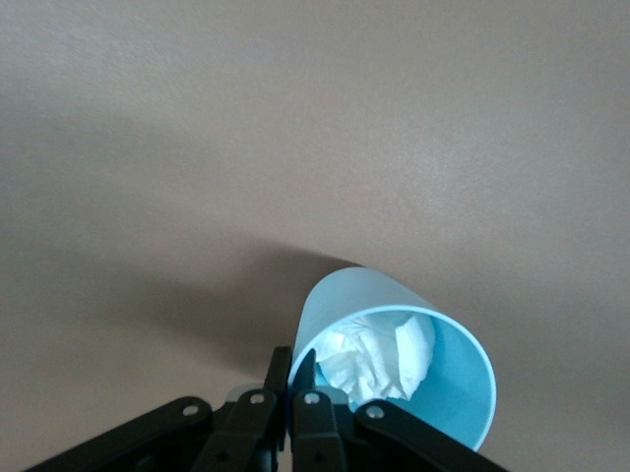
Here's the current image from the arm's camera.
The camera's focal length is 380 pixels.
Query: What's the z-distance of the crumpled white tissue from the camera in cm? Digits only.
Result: 17.8
